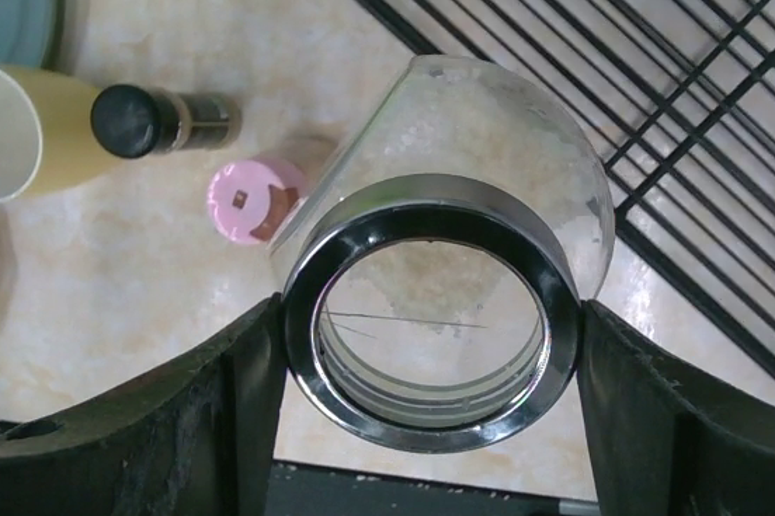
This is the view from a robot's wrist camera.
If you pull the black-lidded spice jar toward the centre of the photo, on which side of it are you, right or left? right
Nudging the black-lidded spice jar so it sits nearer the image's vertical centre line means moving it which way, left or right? right
